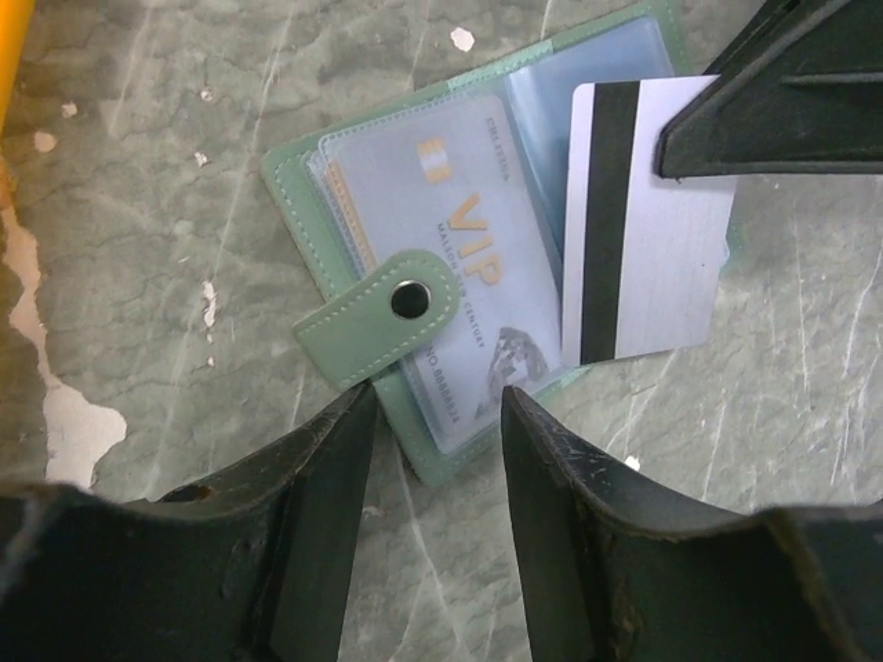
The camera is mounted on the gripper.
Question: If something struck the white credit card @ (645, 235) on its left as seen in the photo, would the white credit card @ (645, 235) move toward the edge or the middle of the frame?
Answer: the edge

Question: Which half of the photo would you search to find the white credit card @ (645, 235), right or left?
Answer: right

